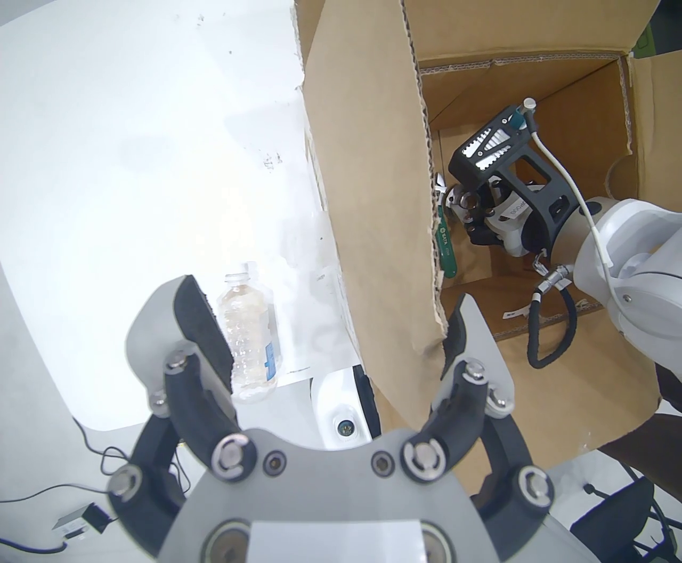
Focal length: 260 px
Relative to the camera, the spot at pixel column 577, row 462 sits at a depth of 1343 millimeters.
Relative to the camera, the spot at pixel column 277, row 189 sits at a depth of 341 millimeters.
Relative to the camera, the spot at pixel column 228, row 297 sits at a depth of 350 millimeters.
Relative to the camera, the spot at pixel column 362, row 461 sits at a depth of 57 millimeters.
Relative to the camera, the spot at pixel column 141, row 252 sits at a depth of 335 millimeters.
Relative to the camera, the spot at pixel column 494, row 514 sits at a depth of 58 millimeters.
